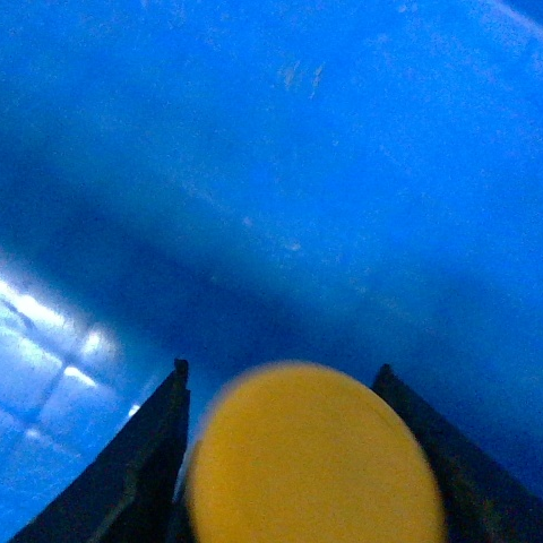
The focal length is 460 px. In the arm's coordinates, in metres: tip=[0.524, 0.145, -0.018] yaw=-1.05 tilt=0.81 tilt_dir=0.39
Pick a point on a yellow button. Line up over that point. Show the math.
Yellow button: pixel (316, 464)
Spot straight below the gripper: (279, 384)
Gap right in the image ≈ -0.001 m
Gap up in the image ≈ -0.013 m
Image right, in the arm's axes = (cos(yaw), sin(yaw)) = (cos(-1.05), sin(-1.05)) = (0.498, -0.867)
Image up, in the arm's axes = (-sin(yaw), cos(yaw)) = (0.867, 0.498)
Move = gap right × image right + gap up × image up = -0.001 × (0.498, -0.867) + (-0.013) × (0.867, 0.498) = (-0.012, -0.006) m
Target = tip + move = (0.524, 0.145) + (-0.012, -0.006) = (0.512, 0.139) m
Distance to move = √((-0.012)² + (-0.006)²) = 0.013 m
Lined up already (within 0.02 m)? 0.013 < 0.02, so yes
